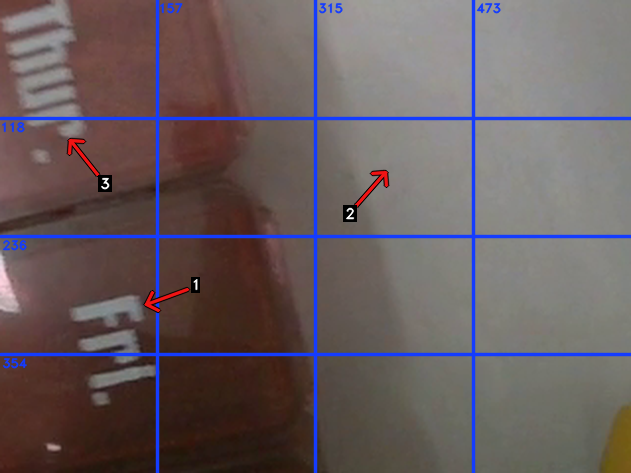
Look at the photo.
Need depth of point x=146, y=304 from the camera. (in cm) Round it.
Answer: approx. 8cm
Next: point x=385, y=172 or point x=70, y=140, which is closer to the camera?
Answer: point x=70, y=140
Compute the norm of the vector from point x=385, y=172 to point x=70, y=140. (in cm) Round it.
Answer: approx. 4cm
